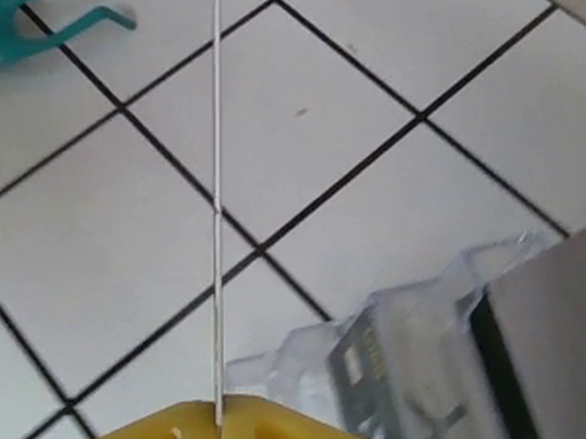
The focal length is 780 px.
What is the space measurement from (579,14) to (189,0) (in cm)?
19.5

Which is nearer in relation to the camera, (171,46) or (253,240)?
(253,240)

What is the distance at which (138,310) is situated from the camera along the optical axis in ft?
1.045

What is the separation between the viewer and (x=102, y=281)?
324 mm

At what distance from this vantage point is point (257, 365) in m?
0.291

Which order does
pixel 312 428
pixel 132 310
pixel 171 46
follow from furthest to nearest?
pixel 171 46
pixel 132 310
pixel 312 428

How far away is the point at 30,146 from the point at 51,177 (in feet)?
0.069

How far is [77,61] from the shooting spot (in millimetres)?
376

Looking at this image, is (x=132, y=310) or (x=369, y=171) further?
(x=369, y=171)

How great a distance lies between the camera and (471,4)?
394 mm

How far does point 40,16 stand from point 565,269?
287 mm

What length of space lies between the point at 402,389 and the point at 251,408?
0.148m

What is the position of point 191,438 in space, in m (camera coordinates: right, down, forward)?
(-0.011, 0.022, 0.080)

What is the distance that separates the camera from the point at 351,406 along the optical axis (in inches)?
10.04

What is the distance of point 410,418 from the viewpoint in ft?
0.743

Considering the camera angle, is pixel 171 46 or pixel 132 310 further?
pixel 171 46

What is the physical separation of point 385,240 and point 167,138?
10.9cm

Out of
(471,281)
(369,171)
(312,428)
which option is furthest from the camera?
(369,171)

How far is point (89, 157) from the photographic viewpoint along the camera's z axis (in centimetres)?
34.9

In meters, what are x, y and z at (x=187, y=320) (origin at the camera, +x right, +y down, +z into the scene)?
(-0.044, 0.041, 0.317)

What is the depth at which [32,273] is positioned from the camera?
1.062 feet

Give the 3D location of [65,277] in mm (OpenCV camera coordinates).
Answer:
(-97, 25, 323)

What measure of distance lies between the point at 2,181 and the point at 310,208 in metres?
0.141
